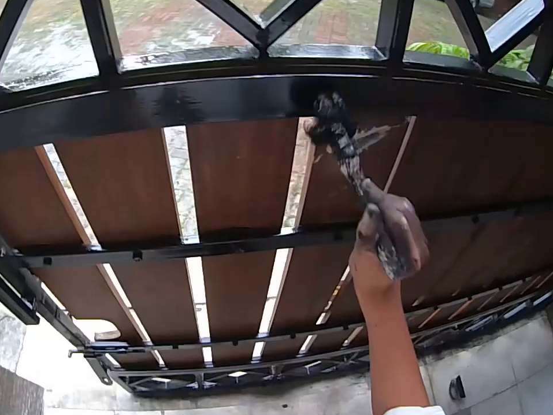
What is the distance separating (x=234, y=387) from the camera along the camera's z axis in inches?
55.57

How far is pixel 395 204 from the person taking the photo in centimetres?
29.4

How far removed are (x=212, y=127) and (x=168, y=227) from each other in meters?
0.193

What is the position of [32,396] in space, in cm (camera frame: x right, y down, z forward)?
(-103.2, 86.3, 113.3)

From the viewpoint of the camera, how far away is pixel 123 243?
0.538 m

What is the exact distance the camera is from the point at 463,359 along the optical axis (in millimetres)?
1575

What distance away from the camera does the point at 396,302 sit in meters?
0.368

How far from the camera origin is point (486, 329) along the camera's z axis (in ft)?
5.564

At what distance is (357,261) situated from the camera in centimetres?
32.9

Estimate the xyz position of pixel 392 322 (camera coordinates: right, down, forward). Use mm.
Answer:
(134, 124, 366)

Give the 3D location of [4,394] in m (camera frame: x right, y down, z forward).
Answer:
(-0.985, 0.730, 0.908)

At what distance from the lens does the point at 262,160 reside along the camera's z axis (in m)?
0.463

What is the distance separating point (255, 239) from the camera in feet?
1.959
